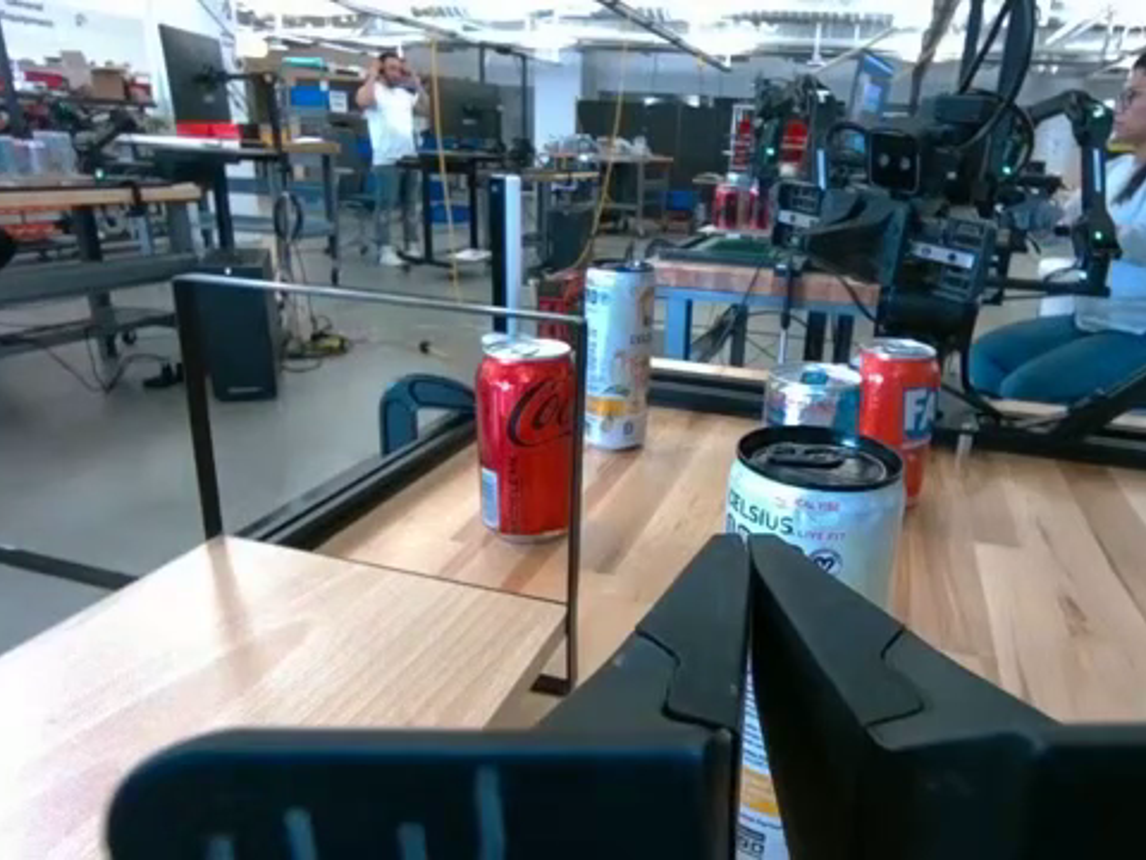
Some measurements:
Operator: Someone meant to say 'the right one' of the white can at 812,488 and the red Coca-Cola can at 526,397, as the camera sees them, but said 'the left one' by mistake. Which did they intend, the white can at 812,488 or the red Coca-Cola can at 526,397?
(A) the white can (B) the red Coca-Cola can
Robot: A
Operator: To wedge a folded napkin into the gap between the red Coca-Cola can at 526,397 and the white can at 812,488, which side of the white can at 812,488 should it go against, from the camera's view: left or right?
(A) left (B) right
Robot: A
Operator: A time-of-flight sensor at the camera times light round trips. Which gives the shorter round trip: the red Coca-Cola can at 526,397 or the white can at 812,488?
(A) the red Coca-Cola can (B) the white can
Robot: B
